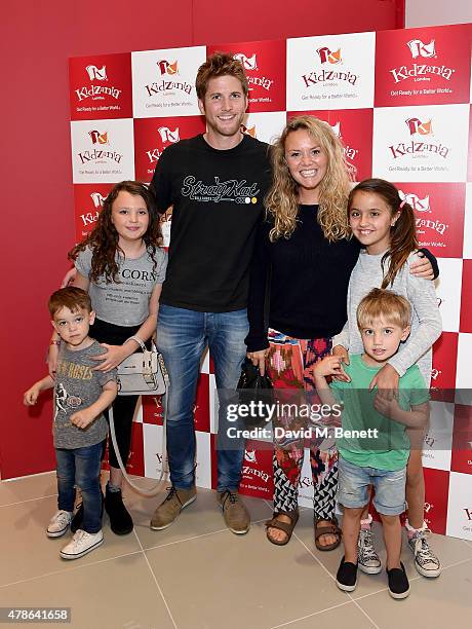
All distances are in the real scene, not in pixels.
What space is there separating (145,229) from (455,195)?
1247 millimetres

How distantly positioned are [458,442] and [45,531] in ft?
6.01

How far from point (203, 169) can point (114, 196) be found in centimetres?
38

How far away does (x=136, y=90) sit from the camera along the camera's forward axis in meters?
2.73

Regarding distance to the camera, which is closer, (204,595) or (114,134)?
(204,595)

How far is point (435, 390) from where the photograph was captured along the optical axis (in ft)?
8.05

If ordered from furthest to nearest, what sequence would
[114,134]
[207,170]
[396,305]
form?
[114,134], [207,170], [396,305]

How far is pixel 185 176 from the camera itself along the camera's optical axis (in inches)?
92.7

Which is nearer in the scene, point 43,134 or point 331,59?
point 331,59

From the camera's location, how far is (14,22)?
274cm

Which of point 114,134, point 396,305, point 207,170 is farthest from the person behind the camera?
point 114,134

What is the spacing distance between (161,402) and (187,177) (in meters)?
1.19

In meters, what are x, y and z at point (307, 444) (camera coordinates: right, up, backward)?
(0.31, -0.56, -2.51)

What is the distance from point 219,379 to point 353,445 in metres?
0.72

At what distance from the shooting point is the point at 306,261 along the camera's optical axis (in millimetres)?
2146

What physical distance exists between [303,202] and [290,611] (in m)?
1.47

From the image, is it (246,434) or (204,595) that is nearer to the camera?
(204,595)

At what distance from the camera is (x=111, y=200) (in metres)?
2.37

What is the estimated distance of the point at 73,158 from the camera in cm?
288

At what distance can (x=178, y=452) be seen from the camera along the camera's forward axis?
264 cm

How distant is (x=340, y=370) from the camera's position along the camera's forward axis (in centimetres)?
204

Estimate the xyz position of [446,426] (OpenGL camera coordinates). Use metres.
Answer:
(0.91, -0.48, -2.50)

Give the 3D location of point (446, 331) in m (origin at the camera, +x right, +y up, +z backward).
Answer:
(0.87, -0.07, -2.41)
